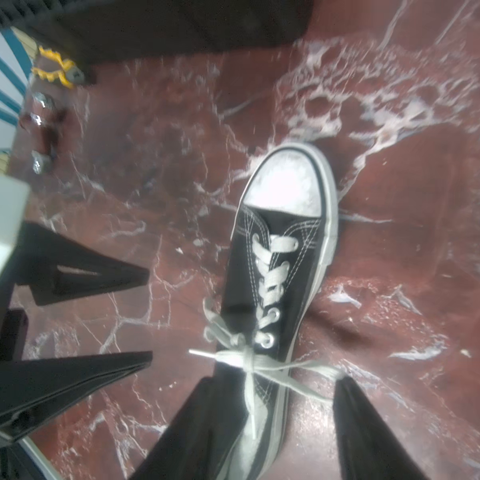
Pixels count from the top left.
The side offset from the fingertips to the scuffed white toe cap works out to 0.4 cm right.
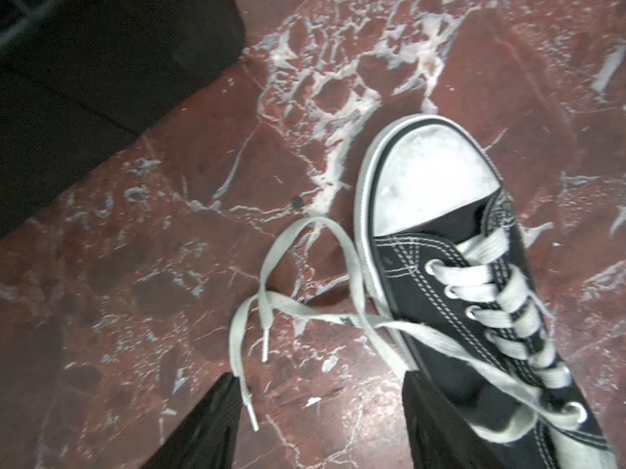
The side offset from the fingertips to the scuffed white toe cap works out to 6.1 cm right.
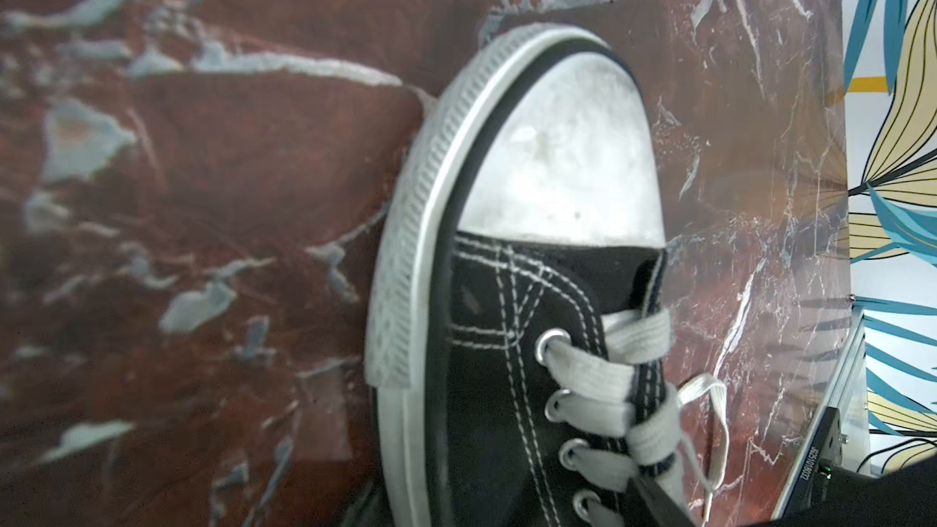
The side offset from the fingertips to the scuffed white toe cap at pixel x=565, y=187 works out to 1.5 cm right.
